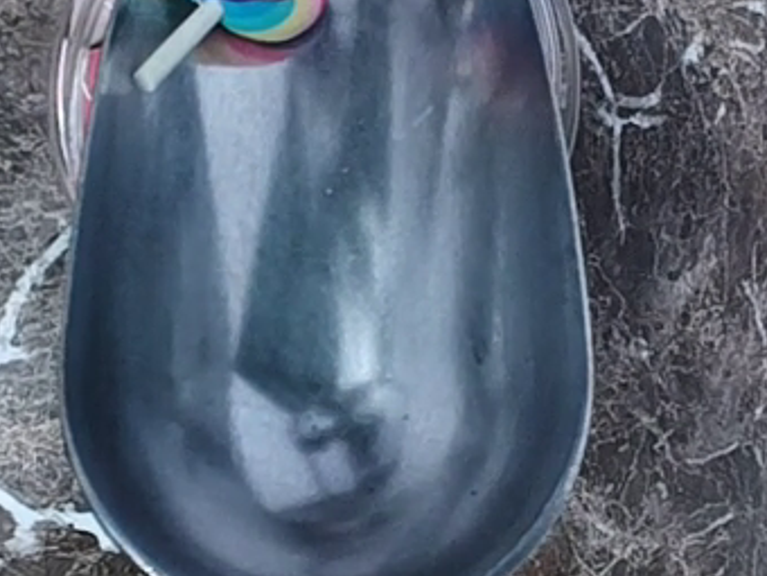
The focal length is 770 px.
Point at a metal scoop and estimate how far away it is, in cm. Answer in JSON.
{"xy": [325, 355], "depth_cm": 9.2}
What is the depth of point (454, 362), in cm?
8.8
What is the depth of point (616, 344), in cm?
29.0
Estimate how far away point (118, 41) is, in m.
0.09
